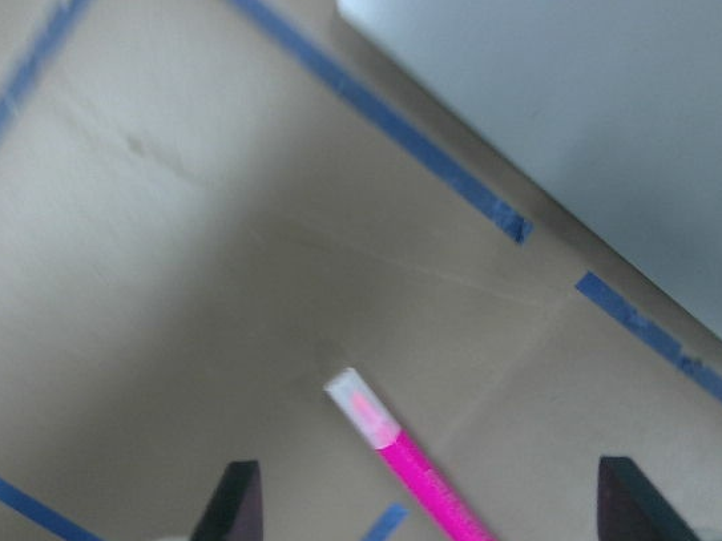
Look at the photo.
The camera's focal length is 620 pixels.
Question: Tell me if point (59, 72) is beyond 50 centimeters from the camera. True or false?
Answer: False.

Question: Tell me if point (294, 120) is beyond 70 centimeters from the camera. True or false?
Answer: False.

Question: Tell me if point (454, 117) is beyond 20 centimeters from the camera. True or false?
Answer: True.

Question: Tell me if point (206, 178) is beyond 44 centimeters from the camera. True or false?
Answer: False.

Question: Tell me if point (434, 396) is beyond 50 centimeters from the camera. True or false?
Answer: False.

Question: Tell me if point (394, 121) is beyond 60 centimeters from the camera. True or false?
Answer: False.

